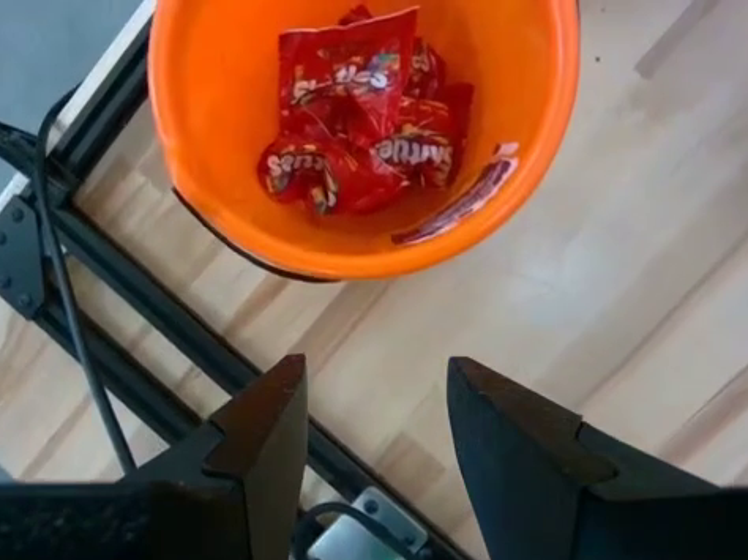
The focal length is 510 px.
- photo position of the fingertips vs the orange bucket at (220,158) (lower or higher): lower
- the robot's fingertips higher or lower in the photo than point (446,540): higher
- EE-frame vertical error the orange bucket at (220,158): 0.03 meters up
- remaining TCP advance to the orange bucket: 0.14 meters
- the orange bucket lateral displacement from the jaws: 0.06 meters left
